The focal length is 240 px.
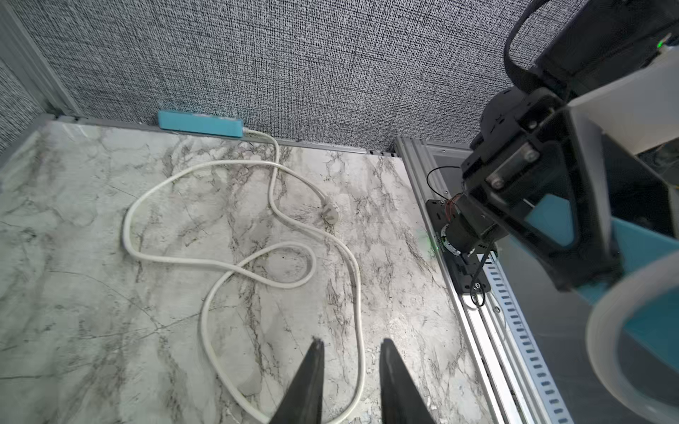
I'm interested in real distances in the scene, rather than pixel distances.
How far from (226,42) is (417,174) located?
466mm

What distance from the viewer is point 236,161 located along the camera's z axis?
0.432 m

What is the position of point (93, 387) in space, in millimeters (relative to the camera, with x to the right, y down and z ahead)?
(-267, 169, 250)

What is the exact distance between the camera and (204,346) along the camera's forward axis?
290mm

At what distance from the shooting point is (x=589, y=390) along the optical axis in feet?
1.258

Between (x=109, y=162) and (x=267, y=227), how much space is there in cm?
28.2

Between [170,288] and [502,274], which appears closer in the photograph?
[170,288]

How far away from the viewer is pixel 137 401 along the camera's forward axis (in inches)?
9.90

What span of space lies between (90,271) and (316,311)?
296 mm

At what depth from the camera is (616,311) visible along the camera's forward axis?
0.078 m

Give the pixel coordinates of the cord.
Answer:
[602,330]

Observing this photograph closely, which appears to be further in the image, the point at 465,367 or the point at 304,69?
the point at 304,69

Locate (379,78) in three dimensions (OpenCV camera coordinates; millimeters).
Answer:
(72, -285, 523)

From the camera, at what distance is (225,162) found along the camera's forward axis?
42.8cm

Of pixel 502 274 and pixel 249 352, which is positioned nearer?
pixel 249 352

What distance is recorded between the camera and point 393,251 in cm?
44.0

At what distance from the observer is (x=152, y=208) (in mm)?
371

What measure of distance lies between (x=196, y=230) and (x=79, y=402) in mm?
206
